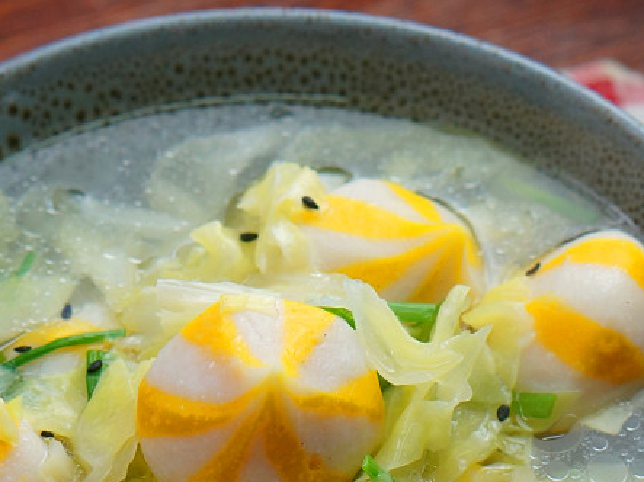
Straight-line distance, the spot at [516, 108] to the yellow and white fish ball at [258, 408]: 11 cm.
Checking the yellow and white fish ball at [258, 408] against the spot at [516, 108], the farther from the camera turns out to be the spot at [516, 108].
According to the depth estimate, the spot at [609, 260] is 43 cm from the camera.
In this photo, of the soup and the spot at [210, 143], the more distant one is the spot at [210, 143].
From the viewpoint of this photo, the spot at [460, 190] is 47 cm away.
